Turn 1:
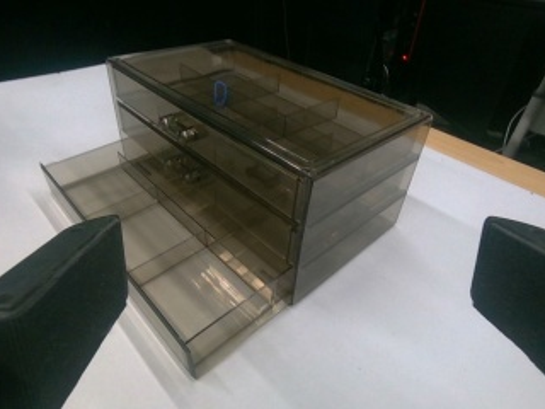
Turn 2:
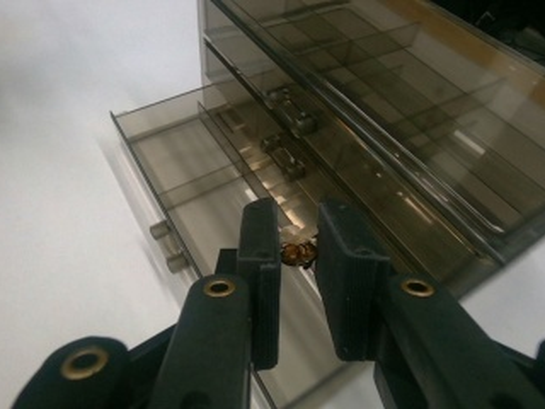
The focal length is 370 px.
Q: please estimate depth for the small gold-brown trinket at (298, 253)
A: 0.092 m
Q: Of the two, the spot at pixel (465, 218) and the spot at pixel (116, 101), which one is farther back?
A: The spot at pixel (116, 101)
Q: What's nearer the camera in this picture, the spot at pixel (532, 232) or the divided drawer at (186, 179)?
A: The spot at pixel (532, 232)
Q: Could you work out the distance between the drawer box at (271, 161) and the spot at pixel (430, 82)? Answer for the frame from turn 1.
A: 1.955 m
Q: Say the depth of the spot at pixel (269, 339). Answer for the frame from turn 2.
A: 0.072 m
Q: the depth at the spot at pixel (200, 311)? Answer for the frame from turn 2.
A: 0.060 m
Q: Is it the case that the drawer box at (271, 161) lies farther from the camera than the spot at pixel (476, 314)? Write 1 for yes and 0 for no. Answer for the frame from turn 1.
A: 0
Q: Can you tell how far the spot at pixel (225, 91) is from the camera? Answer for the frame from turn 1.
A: 0.328 m
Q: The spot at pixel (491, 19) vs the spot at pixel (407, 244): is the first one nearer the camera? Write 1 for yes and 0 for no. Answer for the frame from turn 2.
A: 0
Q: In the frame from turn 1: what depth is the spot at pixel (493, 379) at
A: 0.221 m
